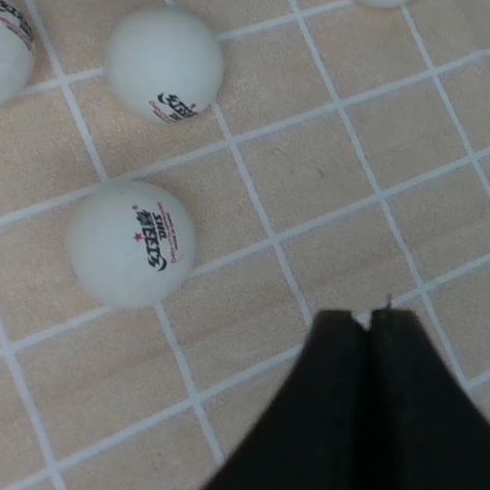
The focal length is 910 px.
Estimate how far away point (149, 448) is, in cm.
29.6
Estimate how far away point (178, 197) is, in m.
0.33
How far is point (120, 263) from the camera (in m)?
0.27
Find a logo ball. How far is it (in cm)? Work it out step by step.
Position in the image: (129, 242)
Opposite edges: (66, 244), (196, 244)
Span in the image = 196 − 66 = 130 px
Real span ≈ 3.9 cm
Distance = focal length × real span ÷ span in the image = 910 × 3.9 ÷ 130 = 27.3 cm
